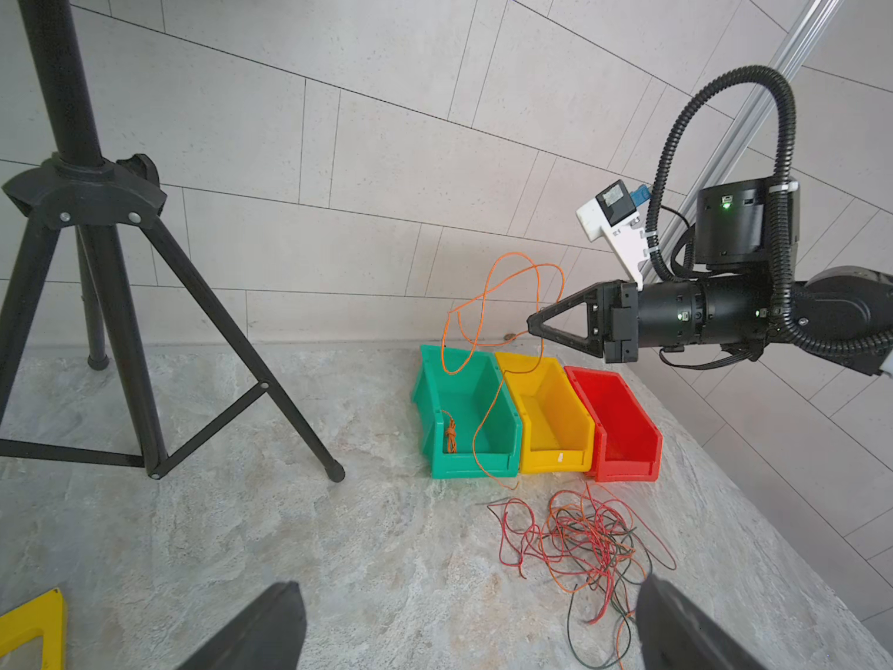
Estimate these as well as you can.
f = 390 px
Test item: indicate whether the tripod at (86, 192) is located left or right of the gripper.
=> Should be left.
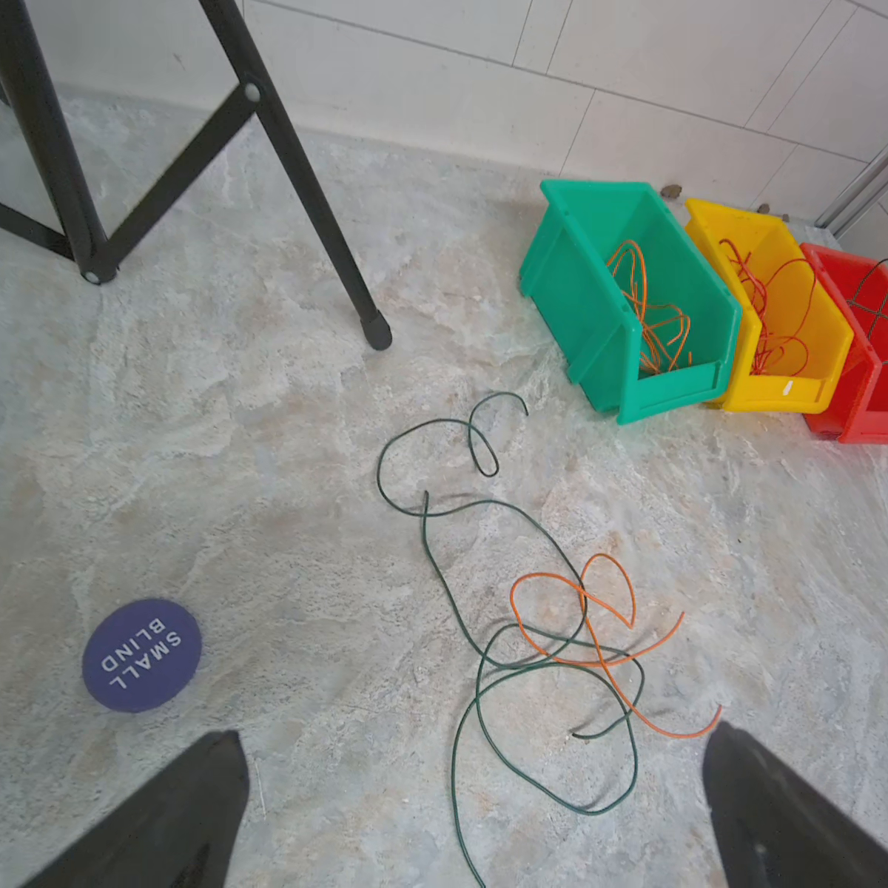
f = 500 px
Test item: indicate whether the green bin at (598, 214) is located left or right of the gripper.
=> Should be right.
